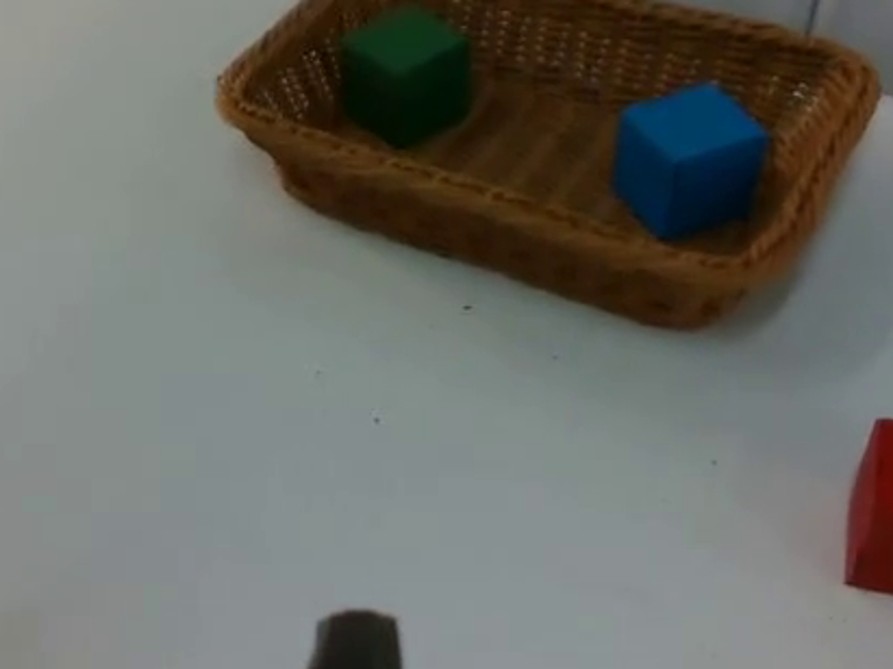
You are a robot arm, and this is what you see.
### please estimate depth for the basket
The basket sits about 0.596 metres away.

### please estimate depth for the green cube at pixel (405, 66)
The green cube at pixel (405, 66) sits about 0.678 metres away.

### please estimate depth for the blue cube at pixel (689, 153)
The blue cube at pixel (689, 153) sits about 0.616 metres away.

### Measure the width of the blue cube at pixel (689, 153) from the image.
Around 0.077 metres across.

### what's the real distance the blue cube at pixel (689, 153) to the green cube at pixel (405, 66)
It's about 0.153 metres.

